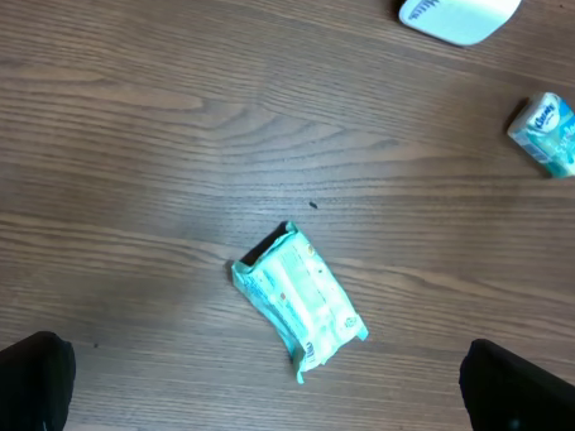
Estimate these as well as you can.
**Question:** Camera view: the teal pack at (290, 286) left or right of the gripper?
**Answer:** Right

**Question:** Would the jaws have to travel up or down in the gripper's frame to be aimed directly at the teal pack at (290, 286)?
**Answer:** Down

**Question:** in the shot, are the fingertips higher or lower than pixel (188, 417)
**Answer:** Higher

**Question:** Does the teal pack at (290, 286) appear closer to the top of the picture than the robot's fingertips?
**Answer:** Yes

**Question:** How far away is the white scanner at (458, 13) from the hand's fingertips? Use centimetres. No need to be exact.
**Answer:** 38 cm

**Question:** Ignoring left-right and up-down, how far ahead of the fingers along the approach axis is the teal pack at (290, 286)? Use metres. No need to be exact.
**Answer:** 0.21 m

